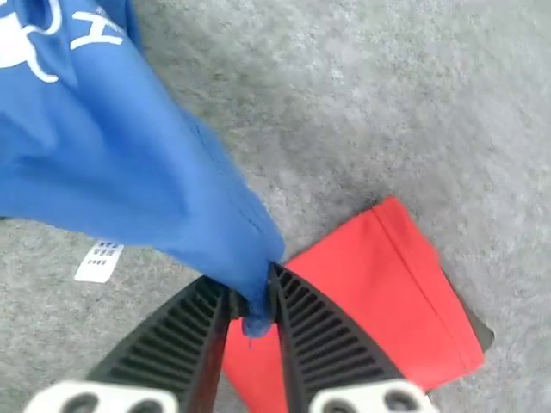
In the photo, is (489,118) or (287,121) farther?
(489,118)

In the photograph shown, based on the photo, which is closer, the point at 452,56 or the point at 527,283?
the point at 452,56

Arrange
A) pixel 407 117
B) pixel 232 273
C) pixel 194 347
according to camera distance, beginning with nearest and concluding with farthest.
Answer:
pixel 194 347 < pixel 232 273 < pixel 407 117

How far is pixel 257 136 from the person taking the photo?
0.919 feet

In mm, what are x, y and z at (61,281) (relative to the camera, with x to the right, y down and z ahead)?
(-148, 50, 258)

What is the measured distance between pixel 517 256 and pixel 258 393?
25.5 centimetres

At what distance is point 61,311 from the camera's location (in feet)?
0.852

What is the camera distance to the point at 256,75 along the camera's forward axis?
0.275 meters

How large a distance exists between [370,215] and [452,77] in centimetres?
13.6

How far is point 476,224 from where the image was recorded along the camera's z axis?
1.097ft

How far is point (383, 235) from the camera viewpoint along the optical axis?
0.280m

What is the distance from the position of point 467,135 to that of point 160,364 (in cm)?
31.2

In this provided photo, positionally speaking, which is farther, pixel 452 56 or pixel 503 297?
pixel 503 297

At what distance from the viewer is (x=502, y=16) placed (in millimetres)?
319

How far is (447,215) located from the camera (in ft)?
1.070

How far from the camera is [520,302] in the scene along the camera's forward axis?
35.4 centimetres

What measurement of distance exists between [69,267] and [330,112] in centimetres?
21.1

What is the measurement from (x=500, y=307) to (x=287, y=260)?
20.5 cm

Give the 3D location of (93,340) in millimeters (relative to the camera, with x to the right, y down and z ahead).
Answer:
(-131, 91, 266)

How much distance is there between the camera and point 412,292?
0.278 metres

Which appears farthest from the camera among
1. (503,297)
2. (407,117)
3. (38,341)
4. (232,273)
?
(503,297)

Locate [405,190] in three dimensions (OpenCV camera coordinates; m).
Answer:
(0.098, -0.013, 0.314)
